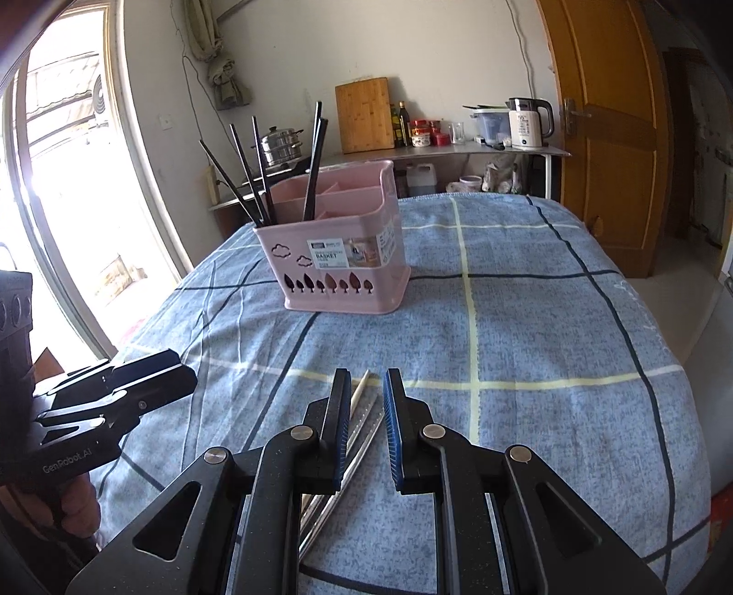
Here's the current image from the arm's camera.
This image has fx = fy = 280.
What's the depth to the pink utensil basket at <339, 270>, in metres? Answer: It's roughly 0.281 metres from the lens.
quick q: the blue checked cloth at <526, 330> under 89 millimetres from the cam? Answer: no
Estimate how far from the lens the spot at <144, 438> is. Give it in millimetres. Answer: I'd estimate 203 millimetres.
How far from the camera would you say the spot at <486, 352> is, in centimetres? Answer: The camera is 21.9 centimetres from the spot at <486, 352>.
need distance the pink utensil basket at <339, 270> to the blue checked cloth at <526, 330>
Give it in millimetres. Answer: Straight line: 189 millimetres.
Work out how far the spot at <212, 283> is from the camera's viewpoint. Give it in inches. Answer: 17.6 inches, roughly.
